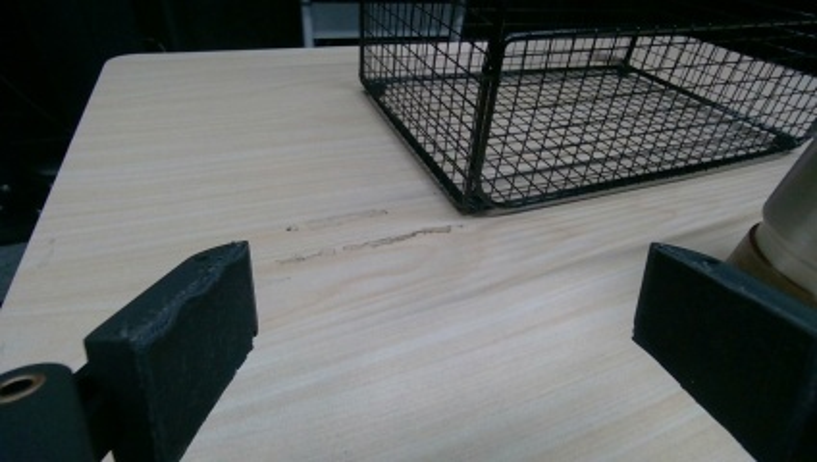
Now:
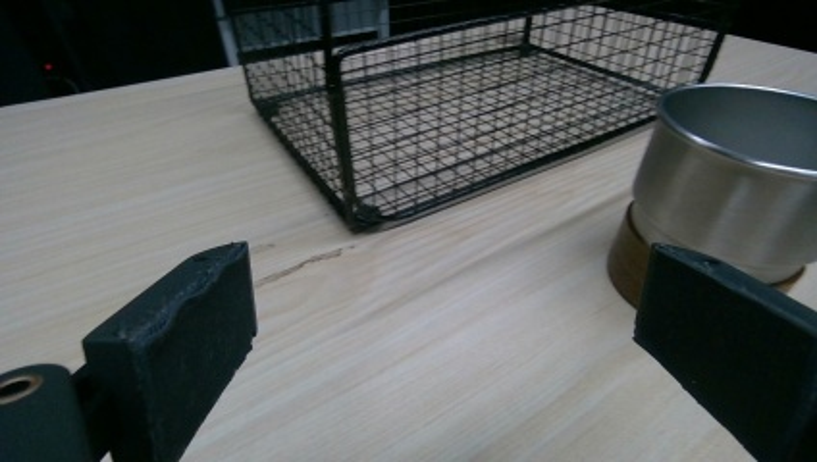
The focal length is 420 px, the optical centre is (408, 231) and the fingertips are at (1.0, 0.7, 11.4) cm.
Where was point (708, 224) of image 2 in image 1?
out of view
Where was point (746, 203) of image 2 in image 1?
out of view
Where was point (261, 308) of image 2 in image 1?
[376, 268]
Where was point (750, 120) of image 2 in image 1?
out of view
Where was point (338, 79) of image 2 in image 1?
[498, 62]
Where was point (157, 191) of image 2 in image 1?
[273, 147]
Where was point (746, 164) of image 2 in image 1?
out of view
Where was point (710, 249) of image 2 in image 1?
out of view
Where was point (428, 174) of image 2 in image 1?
[534, 171]
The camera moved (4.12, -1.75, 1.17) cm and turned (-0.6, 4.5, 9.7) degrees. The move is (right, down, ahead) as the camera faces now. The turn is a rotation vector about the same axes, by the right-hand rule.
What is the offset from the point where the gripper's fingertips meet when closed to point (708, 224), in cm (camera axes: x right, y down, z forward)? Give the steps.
Same point in image 1: out of view, so can't triangulate
Estimated depth ≈ 14.8 cm
Right of the camera = (x − centre x) × depth ÷ focal length = (708 − 408) × 14.8 ÷ 420 = 10.6 cm
Down from the camera = (y − centre y) × depth ÷ focal length = (224 − 231) × 14.8 ÷ 420 = -0.2 cm
From the fingertips = (right, down, depth) − fingertips = (10.6, -0.2, 14.8) − (1.0, 0.7, 11.4) = (9.6, -0.9, 3.4) cm
Would closing now pinch that exact spot? no
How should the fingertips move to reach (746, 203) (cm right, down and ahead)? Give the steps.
Same point in image 1: out of view, so can't triangulate
Estimated depth ≈ 13.6 cm
Right of the camera ≈ 11.1 cm
Down from the camera ≈ -0.9 cm
From the fingertips = (right, down, depth) − fingertips = (11.1, -0.9, 13.6) − (1.0, 0.7, 11.4) = (10.1, -1.6, 2.2) cm
Would closing now pinch that exact spot? no
